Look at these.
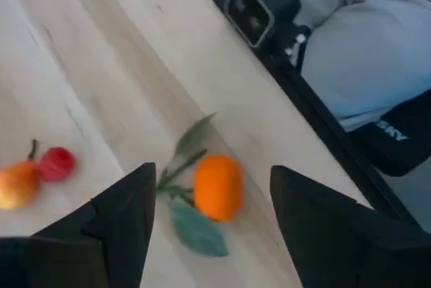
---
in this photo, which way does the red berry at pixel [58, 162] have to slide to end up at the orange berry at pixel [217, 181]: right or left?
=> right
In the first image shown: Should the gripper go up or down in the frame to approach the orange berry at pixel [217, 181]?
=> down
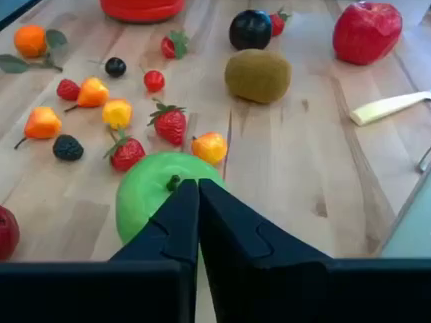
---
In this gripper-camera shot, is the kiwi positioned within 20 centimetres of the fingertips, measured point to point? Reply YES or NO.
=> NO
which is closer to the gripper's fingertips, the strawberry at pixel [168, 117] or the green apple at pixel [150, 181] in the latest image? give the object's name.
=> green apple
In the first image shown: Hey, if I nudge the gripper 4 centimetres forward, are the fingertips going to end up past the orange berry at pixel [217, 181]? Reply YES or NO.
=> NO
